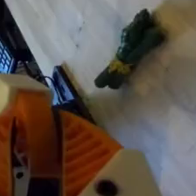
[request] nearer the camera? pixel (50, 2) or the vegetable at (130, 47)
[reply] vegetable at (130, 47)
[request] Let me check the distance from pixel (166, 116) to the vegetable at (130, 47). I need it in inches. Leave out the unit.
[reply] 2.9
[request] Distance of pixel (39, 41) from the lens (inches)? Leave out the unit.
[reply] 23.4
[request] camera to pixel (50, 115) distance pls
I need it in inches. Leave out the unit.
[reply] 7.1
